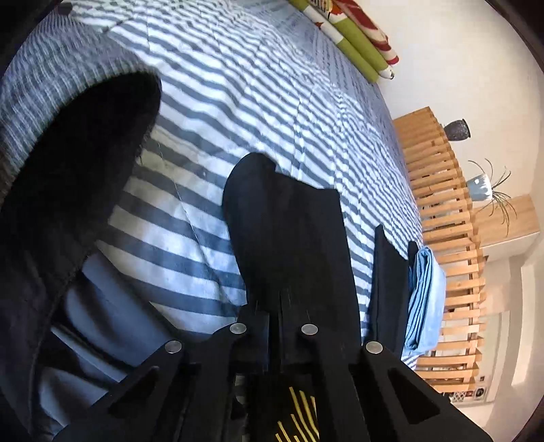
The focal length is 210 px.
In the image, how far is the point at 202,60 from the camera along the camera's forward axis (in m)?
0.133

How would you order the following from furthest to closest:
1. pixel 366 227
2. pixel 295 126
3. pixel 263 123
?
pixel 366 227, pixel 295 126, pixel 263 123

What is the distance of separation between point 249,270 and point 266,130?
121 millimetres

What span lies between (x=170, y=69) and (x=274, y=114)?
109 millimetres

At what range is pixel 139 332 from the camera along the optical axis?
0.080m

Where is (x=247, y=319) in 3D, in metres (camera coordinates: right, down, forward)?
(-0.011, 0.037, 0.086)

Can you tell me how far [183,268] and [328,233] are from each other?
129 millimetres

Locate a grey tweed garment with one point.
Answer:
(51,101)

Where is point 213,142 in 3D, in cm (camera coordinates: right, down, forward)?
(-4.1, -6.3, 13.2)

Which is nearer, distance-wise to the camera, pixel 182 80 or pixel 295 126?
pixel 182 80

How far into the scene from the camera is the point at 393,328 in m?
0.290

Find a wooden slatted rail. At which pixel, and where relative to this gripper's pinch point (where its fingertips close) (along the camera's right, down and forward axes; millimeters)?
(442,203), offset (692, -157, 519)

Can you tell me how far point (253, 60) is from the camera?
0.180 m

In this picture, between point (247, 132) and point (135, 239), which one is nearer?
point (135, 239)

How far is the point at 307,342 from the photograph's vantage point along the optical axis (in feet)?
0.228

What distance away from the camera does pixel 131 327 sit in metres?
0.078

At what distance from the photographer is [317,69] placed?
312mm

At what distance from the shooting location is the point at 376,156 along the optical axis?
0.392 m

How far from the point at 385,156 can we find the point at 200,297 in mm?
523

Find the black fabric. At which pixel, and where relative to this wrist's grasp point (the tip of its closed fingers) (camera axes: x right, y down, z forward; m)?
(289,238), offset (0.012, -0.031, 0.026)
